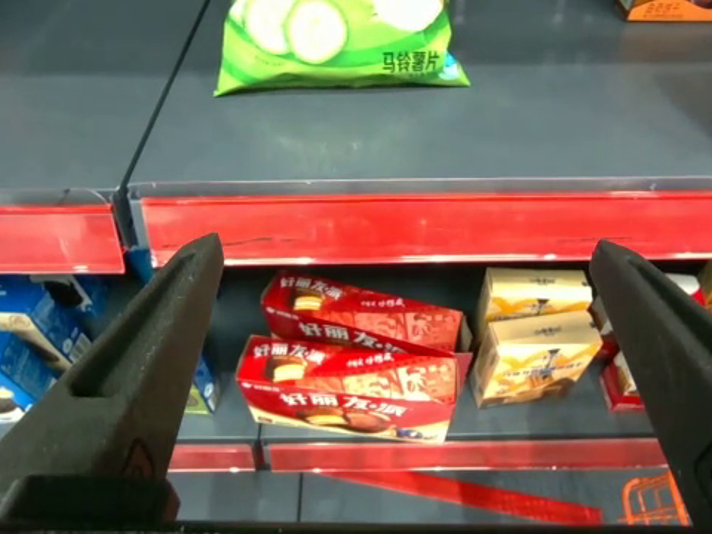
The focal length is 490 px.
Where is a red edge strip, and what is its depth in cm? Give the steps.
Pixel: (497, 223)
Edges: (496, 194), (496, 260)
Apparent size = 260 − 194 = 66 px
Physical size ≈ 4.3 cm
Distance from the camera = focal length × physical size ÷ apparent size = 490 × 4.3 ÷ 66 = 31.9 cm
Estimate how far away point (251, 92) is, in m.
0.337
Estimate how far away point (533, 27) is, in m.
0.419
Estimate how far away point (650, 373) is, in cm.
9.8
